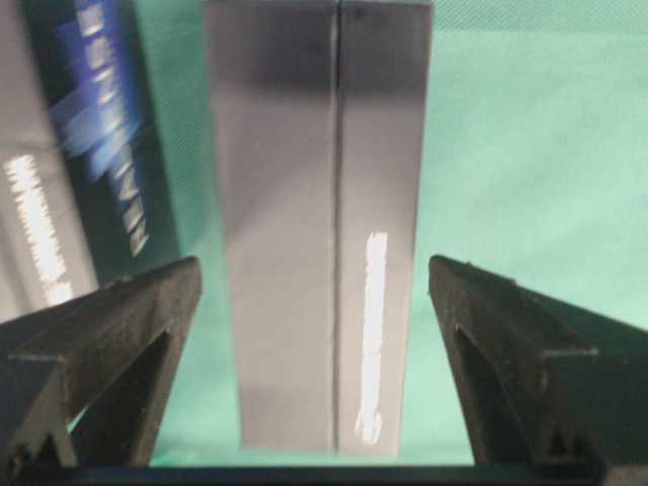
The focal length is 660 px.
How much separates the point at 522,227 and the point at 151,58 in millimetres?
161

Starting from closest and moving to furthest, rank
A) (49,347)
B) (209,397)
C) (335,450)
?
(49,347)
(335,450)
(209,397)

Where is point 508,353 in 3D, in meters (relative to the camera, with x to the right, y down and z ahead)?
(0.031, 0.017, 0.109)

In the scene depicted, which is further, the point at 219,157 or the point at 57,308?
the point at 219,157

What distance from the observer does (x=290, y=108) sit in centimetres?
16.1

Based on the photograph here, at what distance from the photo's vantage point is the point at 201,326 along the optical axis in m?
0.305

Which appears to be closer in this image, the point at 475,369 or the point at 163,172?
the point at 475,369

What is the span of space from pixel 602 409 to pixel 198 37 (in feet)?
0.663

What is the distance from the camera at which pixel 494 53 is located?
23.7 centimetres

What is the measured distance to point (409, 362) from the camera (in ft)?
1.014

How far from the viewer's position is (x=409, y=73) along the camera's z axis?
0.155 metres

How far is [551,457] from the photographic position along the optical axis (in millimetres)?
96

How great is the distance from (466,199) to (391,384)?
0.316 ft

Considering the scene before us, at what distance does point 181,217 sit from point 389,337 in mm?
122

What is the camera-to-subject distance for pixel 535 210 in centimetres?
26.7

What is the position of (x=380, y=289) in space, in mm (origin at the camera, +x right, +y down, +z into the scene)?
(17, 11, 185)

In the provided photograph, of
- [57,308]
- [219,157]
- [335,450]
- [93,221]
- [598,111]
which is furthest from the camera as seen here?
[598,111]

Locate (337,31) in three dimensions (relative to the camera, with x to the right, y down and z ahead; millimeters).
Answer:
(4, -51, 151)

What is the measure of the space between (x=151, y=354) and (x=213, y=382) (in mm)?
194

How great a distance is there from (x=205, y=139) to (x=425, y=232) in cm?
9.8

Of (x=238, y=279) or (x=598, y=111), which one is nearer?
(x=238, y=279)

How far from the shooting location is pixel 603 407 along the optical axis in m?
0.080

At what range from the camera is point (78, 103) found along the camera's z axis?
185 millimetres
